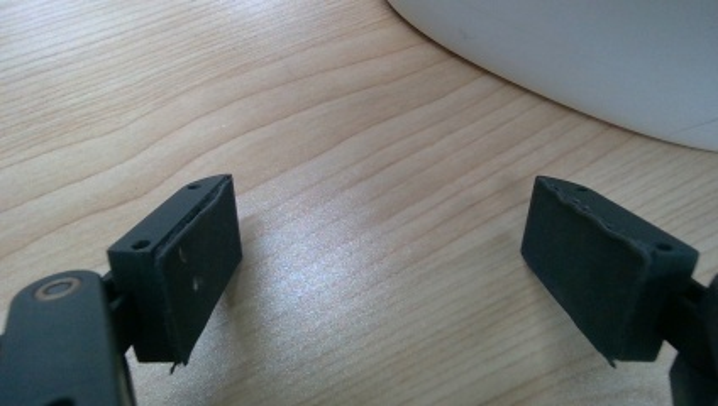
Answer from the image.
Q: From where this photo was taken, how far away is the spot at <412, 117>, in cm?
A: 12.7 cm
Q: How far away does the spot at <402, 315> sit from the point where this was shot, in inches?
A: 4.0 in
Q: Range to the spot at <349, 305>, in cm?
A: 10.2 cm
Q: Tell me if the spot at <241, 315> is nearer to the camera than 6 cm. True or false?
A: false
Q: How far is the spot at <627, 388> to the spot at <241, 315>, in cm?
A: 10.2 cm
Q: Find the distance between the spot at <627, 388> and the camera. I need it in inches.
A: 3.6 in
